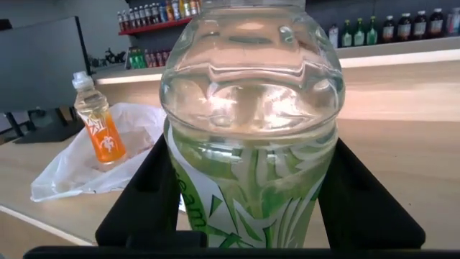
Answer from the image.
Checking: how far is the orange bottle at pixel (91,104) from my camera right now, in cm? That's 54.3 cm.
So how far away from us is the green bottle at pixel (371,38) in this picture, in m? 1.725 m, roughly.
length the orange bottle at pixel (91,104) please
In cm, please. My estimate is 22.9 cm.
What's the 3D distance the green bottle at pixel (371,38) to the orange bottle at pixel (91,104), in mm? Roughly 1912 mm in a straight line.
